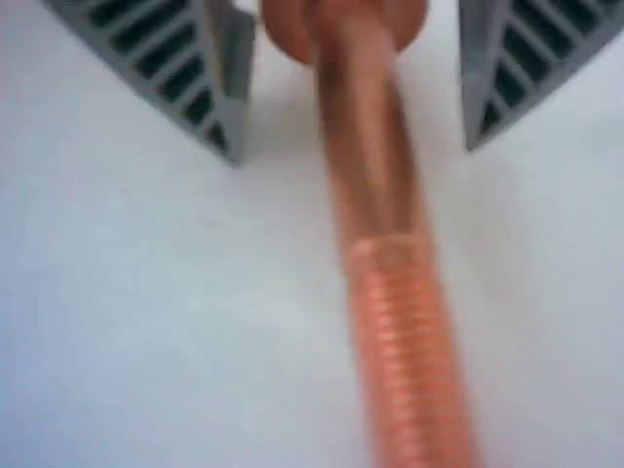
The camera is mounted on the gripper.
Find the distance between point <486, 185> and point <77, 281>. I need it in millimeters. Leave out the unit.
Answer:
114
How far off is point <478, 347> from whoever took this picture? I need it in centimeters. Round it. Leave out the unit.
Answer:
14
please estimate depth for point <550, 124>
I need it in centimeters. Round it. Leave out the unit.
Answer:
10
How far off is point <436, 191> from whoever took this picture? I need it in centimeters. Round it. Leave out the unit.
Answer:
11
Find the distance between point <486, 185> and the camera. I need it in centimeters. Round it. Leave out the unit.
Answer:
10
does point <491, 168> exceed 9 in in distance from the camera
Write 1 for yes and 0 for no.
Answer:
0
